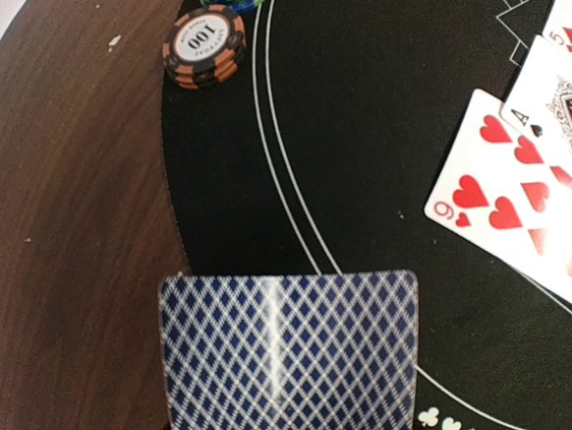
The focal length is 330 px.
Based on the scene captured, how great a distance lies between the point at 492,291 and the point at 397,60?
10.2 centimetres

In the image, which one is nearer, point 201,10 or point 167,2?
point 201,10

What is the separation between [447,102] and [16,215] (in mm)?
242

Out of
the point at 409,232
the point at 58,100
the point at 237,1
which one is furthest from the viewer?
the point at 58,100

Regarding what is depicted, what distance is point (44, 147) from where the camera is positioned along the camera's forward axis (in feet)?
0.527

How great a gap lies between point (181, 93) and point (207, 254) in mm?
75

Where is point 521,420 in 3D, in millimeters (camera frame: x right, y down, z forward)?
(100, 87, 97)

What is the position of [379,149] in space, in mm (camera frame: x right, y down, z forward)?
(36, -26, 123)

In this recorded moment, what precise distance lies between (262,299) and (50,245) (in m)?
0.154

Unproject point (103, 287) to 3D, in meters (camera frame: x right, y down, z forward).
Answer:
(-0.088, 0.034, 0.141)

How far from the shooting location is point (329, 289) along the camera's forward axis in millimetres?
63

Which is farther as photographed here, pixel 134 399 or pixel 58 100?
pixel 58 100

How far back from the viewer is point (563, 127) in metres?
0.107

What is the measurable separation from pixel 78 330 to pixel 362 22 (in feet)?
0.670

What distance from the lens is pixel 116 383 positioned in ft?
0.439

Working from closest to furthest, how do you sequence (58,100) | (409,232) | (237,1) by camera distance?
(409,232)
(237,1)
(58,100)

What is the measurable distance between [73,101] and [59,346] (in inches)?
5.49

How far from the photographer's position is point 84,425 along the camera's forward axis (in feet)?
0.443

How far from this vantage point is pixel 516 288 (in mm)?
106

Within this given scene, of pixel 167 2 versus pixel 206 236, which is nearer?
pixel 206 236

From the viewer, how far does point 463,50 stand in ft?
0.397

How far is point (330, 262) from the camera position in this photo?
0.397 ft

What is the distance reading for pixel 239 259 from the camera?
0.419 feet
